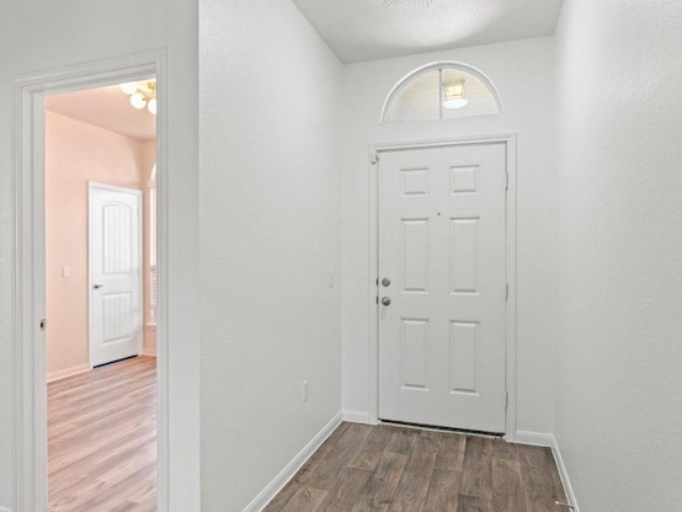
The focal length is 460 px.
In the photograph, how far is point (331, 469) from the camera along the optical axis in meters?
2.67

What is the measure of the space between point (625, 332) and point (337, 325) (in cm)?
226

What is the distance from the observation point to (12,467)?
2.07 m

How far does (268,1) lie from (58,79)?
1092mm

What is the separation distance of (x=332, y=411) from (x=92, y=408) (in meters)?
2.03

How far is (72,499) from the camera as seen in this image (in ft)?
7.58

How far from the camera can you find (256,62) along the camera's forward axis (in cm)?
227

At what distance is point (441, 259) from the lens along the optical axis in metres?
3.30

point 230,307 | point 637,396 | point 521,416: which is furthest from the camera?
point 521,416

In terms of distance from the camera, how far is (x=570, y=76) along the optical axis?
2398mm

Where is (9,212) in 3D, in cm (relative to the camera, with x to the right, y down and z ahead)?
(-152, -20, 210)

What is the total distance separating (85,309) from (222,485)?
393cm

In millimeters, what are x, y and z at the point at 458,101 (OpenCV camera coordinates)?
(841, -1104, 3311)

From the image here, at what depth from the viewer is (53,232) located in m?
4.69

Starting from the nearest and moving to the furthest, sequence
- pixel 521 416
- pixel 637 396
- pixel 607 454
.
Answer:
pixel 637 396, pixel 607 454, pixel 521 416

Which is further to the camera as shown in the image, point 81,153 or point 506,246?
point 81,153

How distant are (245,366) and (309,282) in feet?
2.96

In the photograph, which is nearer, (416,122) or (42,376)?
(42,376)

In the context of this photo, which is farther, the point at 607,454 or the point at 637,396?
the point at 607,454

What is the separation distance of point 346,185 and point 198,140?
184 centimetres

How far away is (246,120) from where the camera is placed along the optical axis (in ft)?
7.12

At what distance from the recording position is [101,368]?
16.7 ft

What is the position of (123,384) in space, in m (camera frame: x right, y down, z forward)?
(-2.12, 1.26, 4.44)
